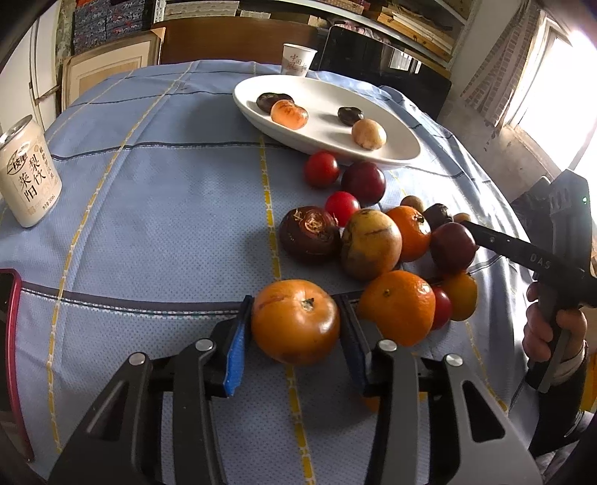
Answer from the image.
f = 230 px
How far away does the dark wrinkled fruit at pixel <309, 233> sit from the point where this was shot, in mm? Depth: 144 mm.
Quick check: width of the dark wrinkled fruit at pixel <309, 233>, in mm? About 40 mm.
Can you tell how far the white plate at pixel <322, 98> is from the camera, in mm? Approximately 329 mm.
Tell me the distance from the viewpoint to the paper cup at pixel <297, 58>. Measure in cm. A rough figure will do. Looks like 35 cm.
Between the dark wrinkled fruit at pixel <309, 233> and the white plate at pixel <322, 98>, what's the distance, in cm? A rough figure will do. Roughly 31 cm in a straight line.
